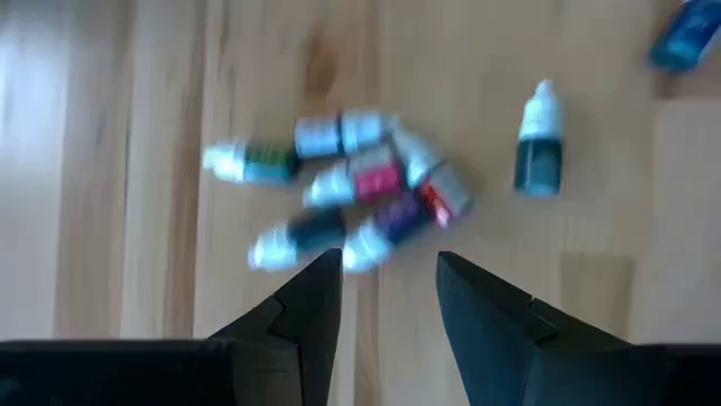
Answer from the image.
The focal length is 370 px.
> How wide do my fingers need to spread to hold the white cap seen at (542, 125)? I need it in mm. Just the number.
16
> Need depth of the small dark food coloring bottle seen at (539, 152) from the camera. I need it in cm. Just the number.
15.6
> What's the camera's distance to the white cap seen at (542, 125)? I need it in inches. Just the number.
6.3
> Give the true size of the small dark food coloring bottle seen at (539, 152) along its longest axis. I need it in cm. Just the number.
5.5
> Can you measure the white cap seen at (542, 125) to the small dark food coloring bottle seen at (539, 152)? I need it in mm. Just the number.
13
